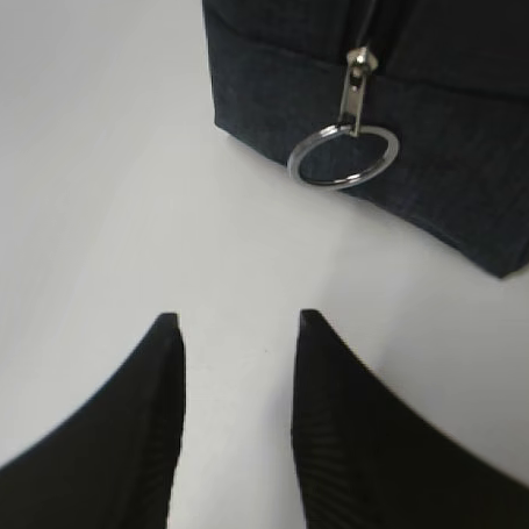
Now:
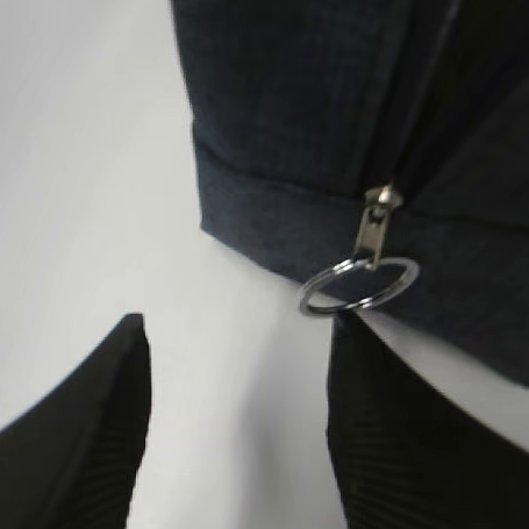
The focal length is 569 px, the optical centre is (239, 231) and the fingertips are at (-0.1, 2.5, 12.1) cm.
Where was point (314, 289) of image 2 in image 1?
[305, 160]
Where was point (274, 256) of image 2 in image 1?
[276, 140]
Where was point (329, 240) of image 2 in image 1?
[319, 111]
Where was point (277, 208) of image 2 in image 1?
[273, 75]
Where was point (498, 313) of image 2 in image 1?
[467, 192]
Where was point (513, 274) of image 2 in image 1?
[476, 146]
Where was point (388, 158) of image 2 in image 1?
[364, 17]
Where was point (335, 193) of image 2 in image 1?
[321, 57]
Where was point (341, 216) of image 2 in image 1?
[327, 82]
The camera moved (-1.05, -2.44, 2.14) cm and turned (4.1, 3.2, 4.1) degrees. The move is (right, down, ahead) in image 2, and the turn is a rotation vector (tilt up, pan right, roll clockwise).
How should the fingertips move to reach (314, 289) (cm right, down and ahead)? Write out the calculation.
Same point in image 1: (305, 160)
Lens distortion: small
With the camera's turn undone = (305, 160) rotated by (-4.1, -3.2, -4.1) degrees = (269, 198)
Disparity in y = 198 − 289 = -91 px
Pixels from centre = 198 − 231 = -33 px
Depth = (focal length × move down − pixels from centre × move ahead) ÷ disparity = (569 × (-2.44) − (-33) × 2.14) ÷ (-91) = (-1388.36 − (-70.62)) ÷ (-91) = -1317.74 ÷ (-91) = 14.5 cm
Right of the camera = (x − centre x) × depth ÷ focal length = (314 − 239) × 14.5 ÷ 569 = 1.9 cm
Down from the camera = (y − centre y) × depth ÷ focal length = (289 − 231) × 14.5 ÷ 569 = 1.5 cm
Offset = (right, down, depth) − fingertips = (1.9, 1.5, 14.5) − (-0.1, 2.5, 12.1) = (2.0, -1.0, 2.4) cm
Between the fingers? no
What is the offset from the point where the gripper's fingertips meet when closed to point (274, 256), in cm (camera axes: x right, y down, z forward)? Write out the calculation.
Same point in image 1: (276, 140)
Lens distortion: small
With the camera's turn undone = (276, 140) rotated by (-4.1, -3.2, -4.1) degrees = (239, 180)
Disparity in y = 180 − 256 = -76 px
Pixels from centre = 180 − 231 = -51 px
Depth = (focal length × move down − pixels from centre × move ahead) ÷ disparity = (569 × (-2.44) − (-51) × 2.14) ÷ (-76) = (-1388.36 − (-109.14)) ÷ (-76) = -1279.22 ÷ (-76) = 16.8 cm
Right of the camera = (x − centre x) × depth ÷ focal length = (274 − 239) × 16.8 ÷ 569 = 1.0 cm
Down from the camera = (y − centre y) × depth ÷ focal length = (256 − 231) × 16.8 ÷ 569 = 0.7 cm
Offset = (right, down, depth) − fingertips = (1.0, 0.7, 16.8) − (-0.1, 2.5, 12.1) = (1.1, -1.8, 4.7) cm
Between the fingers? no
